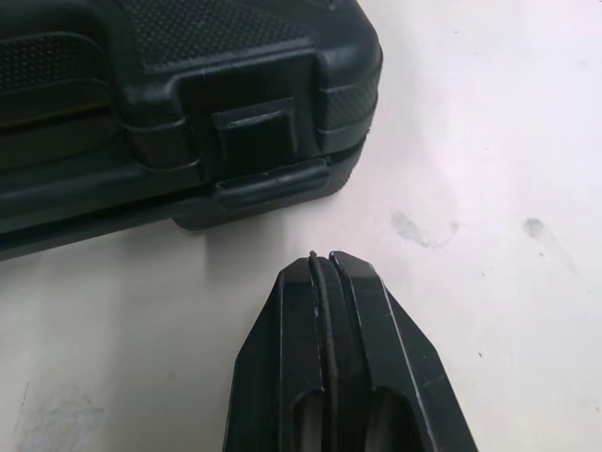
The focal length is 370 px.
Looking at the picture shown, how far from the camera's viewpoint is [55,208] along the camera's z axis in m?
0.079

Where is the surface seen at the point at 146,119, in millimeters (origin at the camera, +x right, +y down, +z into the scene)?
(-29, -20, 69)

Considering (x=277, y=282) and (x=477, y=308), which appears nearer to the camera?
(x=277, y=282)

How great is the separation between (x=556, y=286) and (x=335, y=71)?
0.100 metres

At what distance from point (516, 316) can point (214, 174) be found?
99 millimetres

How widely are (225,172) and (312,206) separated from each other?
0.045m

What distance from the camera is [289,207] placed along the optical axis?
12.3 centimetres

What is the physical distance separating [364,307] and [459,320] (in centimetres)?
5.9

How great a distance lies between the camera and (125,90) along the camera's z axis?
0.067m

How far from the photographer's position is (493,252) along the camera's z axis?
0.120 m

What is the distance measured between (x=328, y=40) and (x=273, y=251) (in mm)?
66

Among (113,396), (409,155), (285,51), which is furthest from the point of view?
(409,155)

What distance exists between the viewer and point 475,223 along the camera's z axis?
12.4 cm

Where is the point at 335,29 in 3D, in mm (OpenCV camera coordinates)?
(7, -39, 73)

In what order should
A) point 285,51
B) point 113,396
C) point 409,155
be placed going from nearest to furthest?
point 285,51
point 113,396
point 409,155

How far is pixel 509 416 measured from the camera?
102 millimetres

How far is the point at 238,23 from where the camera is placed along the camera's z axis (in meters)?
0.072

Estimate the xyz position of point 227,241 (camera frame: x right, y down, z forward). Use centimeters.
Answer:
(-2.4, 0.5, 11.9)

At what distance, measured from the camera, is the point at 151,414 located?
102 mm

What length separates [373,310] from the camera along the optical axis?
0.219ft

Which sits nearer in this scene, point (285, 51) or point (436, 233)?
point (285, 51)

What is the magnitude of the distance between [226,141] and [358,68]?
31 millimetres

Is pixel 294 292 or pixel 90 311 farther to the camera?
pixel 90 311
